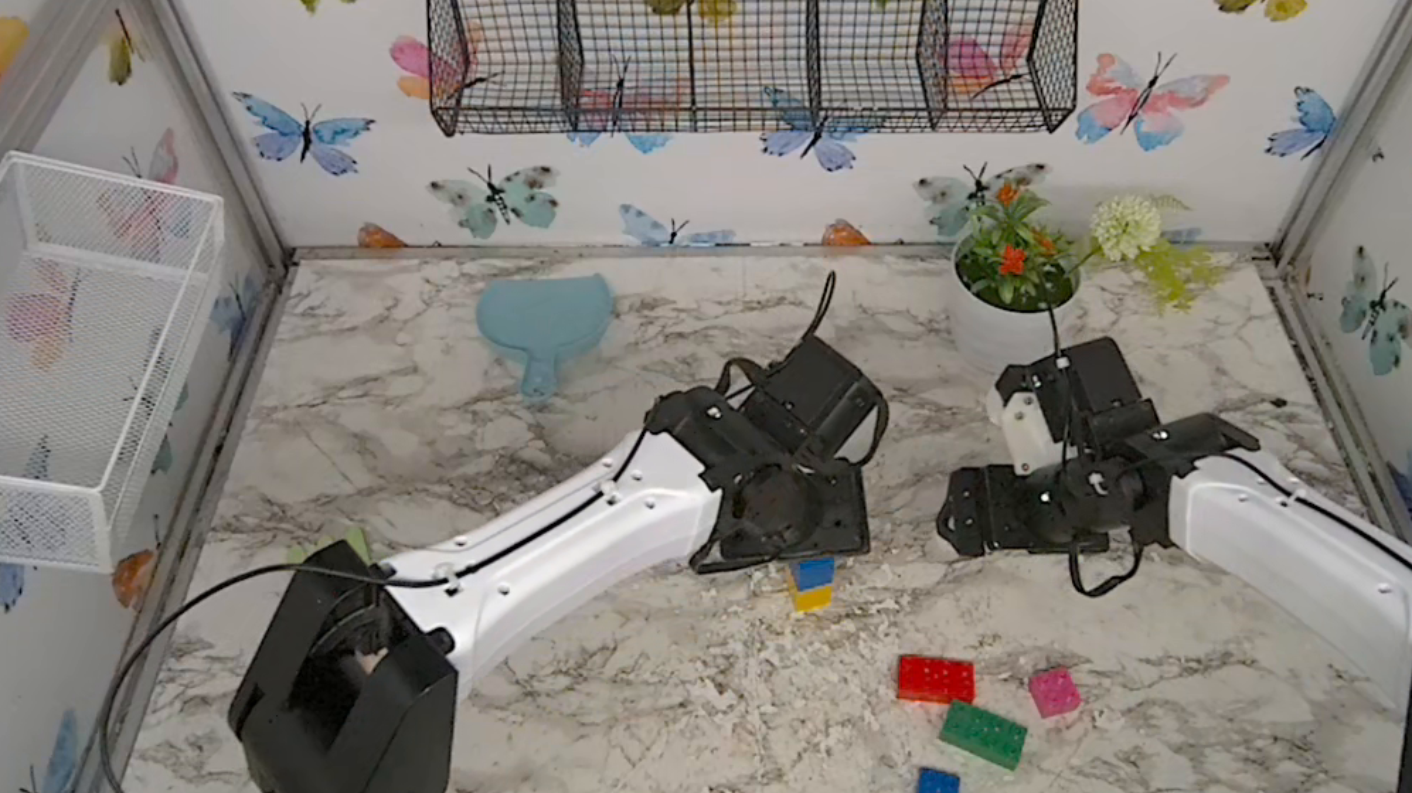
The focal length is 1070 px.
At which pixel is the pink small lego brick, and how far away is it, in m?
(1055, 691), 0.886 m
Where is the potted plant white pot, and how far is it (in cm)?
(1014, 276), 101.1 cm
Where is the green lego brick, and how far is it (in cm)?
(994, 739), 86.4 cm
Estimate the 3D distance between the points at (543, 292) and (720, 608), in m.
0.433
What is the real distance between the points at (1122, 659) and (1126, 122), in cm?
56.5
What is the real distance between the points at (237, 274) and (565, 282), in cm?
37.3
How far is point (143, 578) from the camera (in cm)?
102.3
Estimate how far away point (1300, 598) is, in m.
0.555
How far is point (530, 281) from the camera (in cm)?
121.4
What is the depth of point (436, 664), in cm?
45.2
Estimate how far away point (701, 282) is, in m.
1.215
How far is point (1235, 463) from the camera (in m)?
0.600
